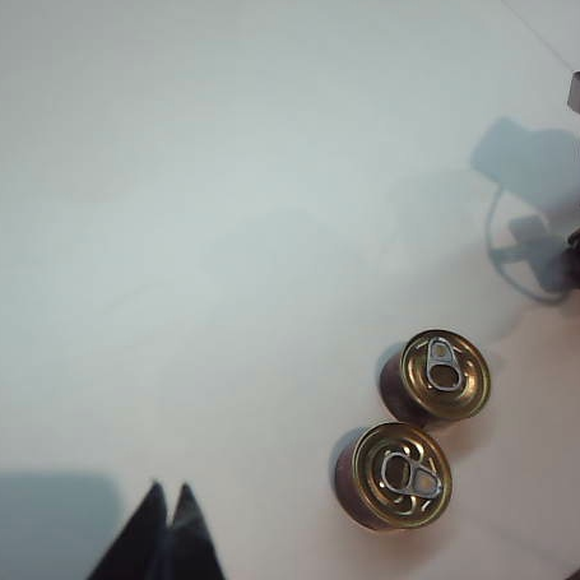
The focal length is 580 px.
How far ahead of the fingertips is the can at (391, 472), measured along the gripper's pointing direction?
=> about 15.4 cm
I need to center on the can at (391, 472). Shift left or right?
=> right
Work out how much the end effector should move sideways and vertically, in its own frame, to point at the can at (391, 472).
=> 9.5 cm right, 16.0 cm down
